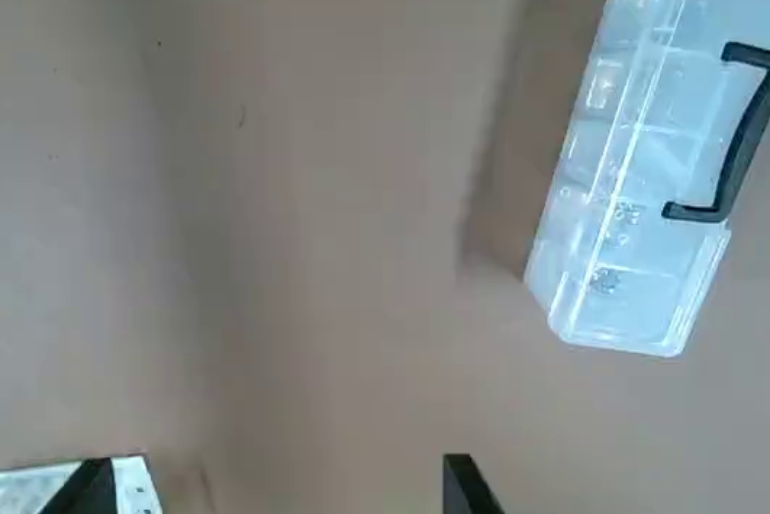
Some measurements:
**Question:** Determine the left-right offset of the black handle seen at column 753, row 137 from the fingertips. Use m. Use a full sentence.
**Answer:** The left/right gap between the gripper fingers and the black handle seen at column 753, row 137 measures 0.330 m to the right.

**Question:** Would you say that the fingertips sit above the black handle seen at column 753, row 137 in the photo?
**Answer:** No.

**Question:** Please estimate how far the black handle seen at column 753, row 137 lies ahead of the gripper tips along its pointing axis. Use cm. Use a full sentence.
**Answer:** The fingertips would come level with the black handle seen at column 753, row 137 after a forward move of 27.1 cm.

